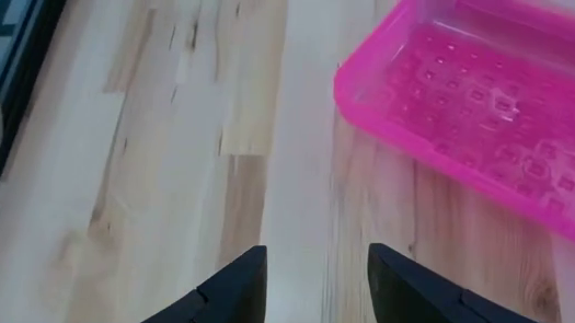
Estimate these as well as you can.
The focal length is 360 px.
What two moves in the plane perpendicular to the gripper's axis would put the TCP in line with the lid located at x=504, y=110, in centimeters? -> Right by 13.5 cm; up by 3.2 cm.
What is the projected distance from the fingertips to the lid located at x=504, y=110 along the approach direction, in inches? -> 5.8 in.
